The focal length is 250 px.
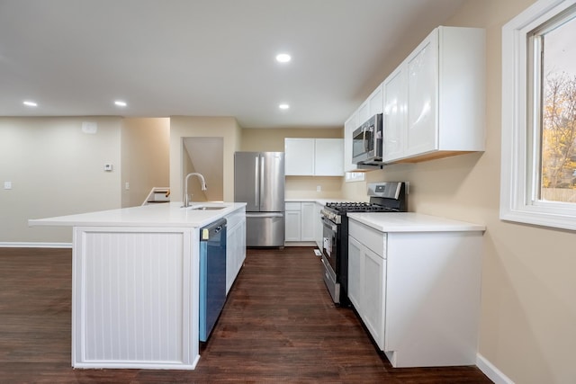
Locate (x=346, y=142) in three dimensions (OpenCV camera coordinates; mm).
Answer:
(840, -716, 3654)

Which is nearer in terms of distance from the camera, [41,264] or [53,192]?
[41,264]

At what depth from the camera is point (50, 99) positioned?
358cm

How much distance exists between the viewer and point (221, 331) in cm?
194

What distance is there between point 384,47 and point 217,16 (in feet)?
4.64

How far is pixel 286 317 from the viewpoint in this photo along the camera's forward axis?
7.09 ft

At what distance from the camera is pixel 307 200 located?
4.79m

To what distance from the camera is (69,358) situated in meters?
1.65

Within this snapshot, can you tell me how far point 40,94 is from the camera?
341 cm

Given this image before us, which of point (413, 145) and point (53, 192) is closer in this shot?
point (413, 145)

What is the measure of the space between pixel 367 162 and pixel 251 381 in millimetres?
2223

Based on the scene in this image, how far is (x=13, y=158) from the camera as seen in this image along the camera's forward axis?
14.6ft

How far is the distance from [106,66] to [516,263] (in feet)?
12.2

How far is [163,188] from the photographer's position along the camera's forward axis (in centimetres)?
554

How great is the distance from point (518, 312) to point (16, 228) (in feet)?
22.1

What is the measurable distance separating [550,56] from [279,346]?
2.29 m

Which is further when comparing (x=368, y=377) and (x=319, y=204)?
(x=319, y=204)

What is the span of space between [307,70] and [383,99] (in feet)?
2.87

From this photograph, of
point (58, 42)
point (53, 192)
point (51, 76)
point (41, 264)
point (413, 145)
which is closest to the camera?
point (413, 145)

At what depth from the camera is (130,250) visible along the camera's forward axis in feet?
5.00

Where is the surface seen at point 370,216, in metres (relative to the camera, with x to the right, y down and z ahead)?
(0.66, 0.19, 2.02)

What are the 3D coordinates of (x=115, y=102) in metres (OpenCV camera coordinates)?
(-2.56, -1.32, 3.74)

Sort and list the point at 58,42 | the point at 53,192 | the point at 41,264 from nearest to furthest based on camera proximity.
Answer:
the point at 58,42 < the point at 41,264 < the point at 53,192
